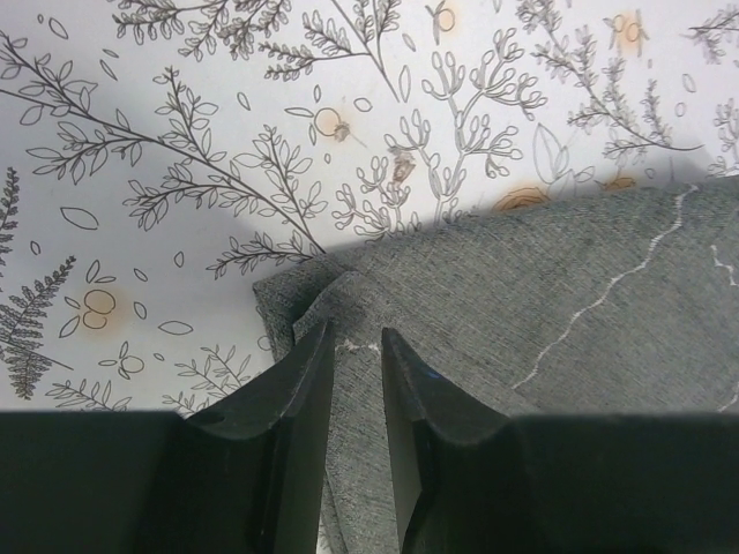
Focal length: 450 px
> Which one's further back, pixel (606,113) or pixel (111,35)?
A) pixel (606,113) B) pixel (111,35)
A
> How far does pixel (407,256) lie from the point of view of this shot?
A) 27.3 centimeters B) 16.7 centimeters
B
> Can you tell if pixel (594,180) is more than 9.1 centimeters away from the camera?
A) Yes B) No
A
